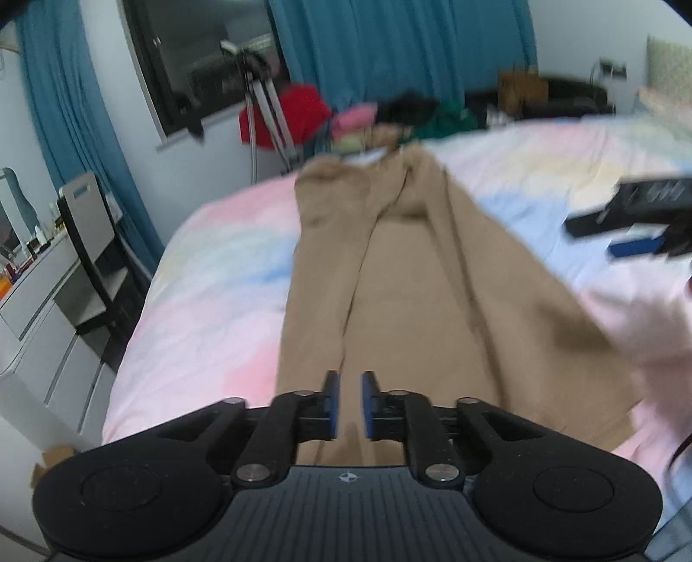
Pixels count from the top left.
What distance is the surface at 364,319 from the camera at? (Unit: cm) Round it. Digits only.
33
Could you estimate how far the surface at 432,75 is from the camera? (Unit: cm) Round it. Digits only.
145
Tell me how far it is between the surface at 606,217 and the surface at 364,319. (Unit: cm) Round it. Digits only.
25
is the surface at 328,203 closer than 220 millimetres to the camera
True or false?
false
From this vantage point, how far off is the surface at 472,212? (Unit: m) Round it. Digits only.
0.40
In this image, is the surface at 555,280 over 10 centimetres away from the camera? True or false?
true
